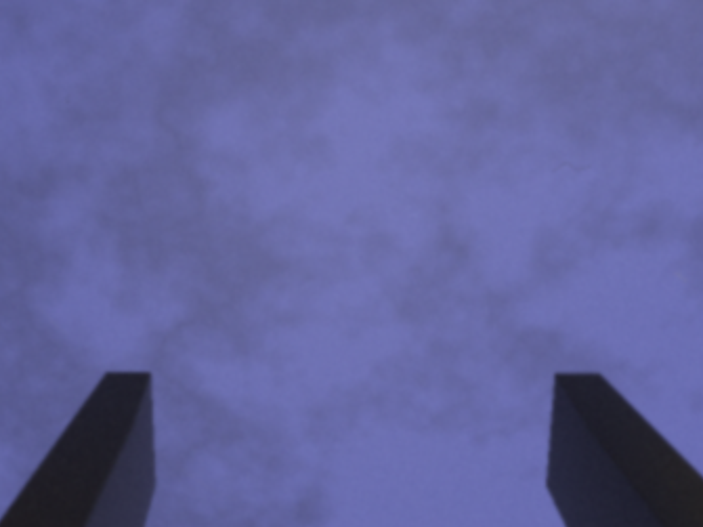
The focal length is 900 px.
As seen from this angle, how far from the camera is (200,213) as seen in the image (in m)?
0.307

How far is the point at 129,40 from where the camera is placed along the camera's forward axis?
279mm

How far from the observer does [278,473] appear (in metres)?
0.356

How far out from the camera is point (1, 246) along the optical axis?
0.309m

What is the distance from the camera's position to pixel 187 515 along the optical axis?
363 mm

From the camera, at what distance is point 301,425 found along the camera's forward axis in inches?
13.63

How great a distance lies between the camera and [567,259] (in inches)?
12.57

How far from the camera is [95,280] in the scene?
1.038 feet

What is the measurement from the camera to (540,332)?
33.2 centimetres
